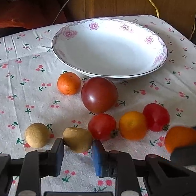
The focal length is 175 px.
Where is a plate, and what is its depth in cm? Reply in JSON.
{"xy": [109, 49], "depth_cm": 28.6}
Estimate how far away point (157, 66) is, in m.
0.210
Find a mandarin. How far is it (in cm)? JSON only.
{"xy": [68, 83], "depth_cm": 21.3}
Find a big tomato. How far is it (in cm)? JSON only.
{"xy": [99, 94], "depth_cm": 18.4}
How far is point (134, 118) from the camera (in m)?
0.165
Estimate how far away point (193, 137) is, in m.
0.125
